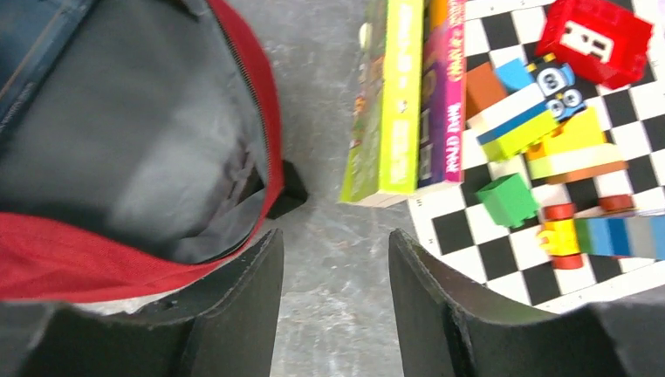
Quick check: how far is the checkered mat near (495, 252) from the spot at pixel (490, 175)? Report lengths in mm.
~76 mm.
For this image, determine the depth of the checkered mat near (495, 252). Report lengths in mm.
~364 mm.
Work out how far the spot at pixel (592, 74) is from the camera's viewpoint. Report lengths in mm.
~384 mm.
Would you say the spot at pixel (264, 101) lies more than 110 mm from where the camera is? Return a boolean.
True
What's the range from the camera to the spot at pixel (490, 175)? Report lengths in mm.
~372 mm.
How much distance separates the camera from the spot at pixel (616, 27)? Report lengths in mm.
~382 mm.
